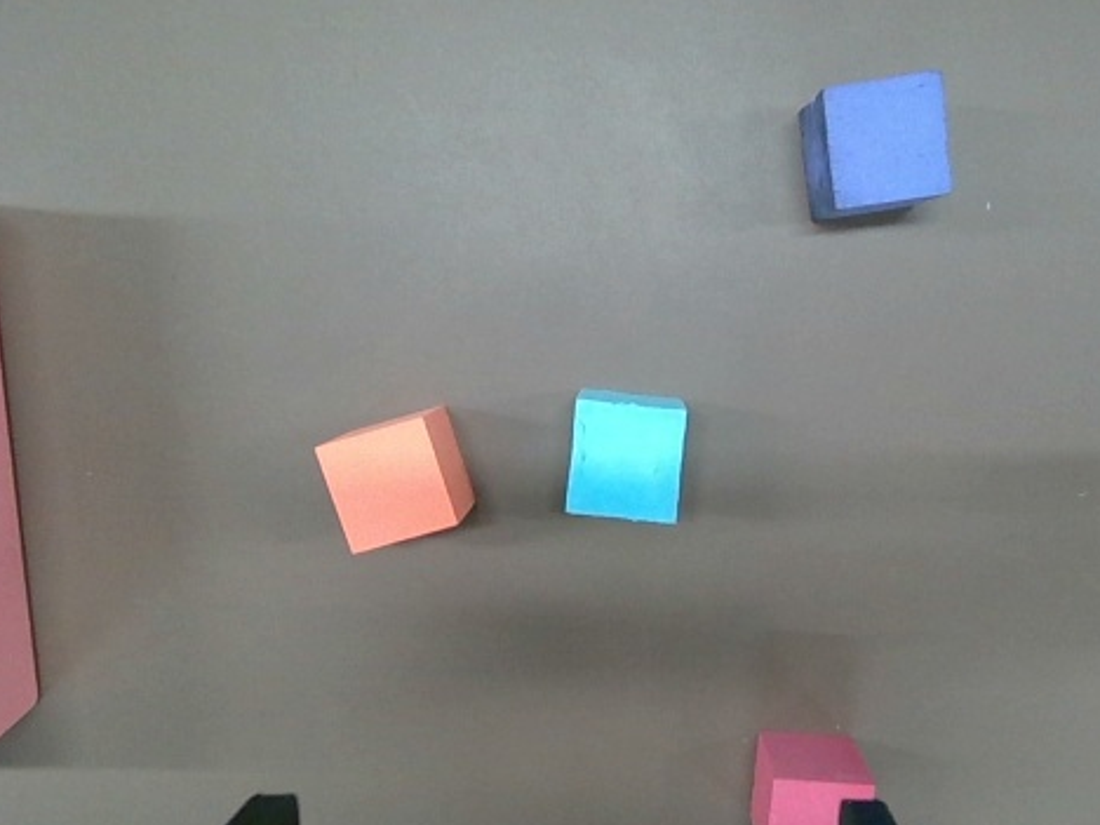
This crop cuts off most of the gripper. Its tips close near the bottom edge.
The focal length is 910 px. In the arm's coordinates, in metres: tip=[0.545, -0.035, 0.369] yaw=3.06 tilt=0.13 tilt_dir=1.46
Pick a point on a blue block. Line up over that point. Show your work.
Blue block: pixel (631, 436)
Going straight down, the gripper lands at: (611, 464)
Error right in the image: about 0.010 m
Error up in the image: about 0.015 m
Image right, in the arm's axes = (cos(yaw), sin(yaw)) = (cos(3.06), sin(3.06)) = (-0.997, 0.082)
Image up, in the arm's axes = (-sin(yaw), cos(yaw)) = (-0.082, -0.997)
Move = error right * image right + error up * image up = 0.010 * (-0.997, 0.082) + 0.015 * (-0.082, -0.997) = (-0.011, -0.014) m
Goal = tip + move = (0.545, -0.035) + (-0.011, -0.014) = (0.534, -0.049) m
Length of the move = sqrt((-0.011)^2 + (-0.014)^2) = 0.018 m
Lined up to begin with (within 0.02 m)? 0.018 < 0.02, so yes
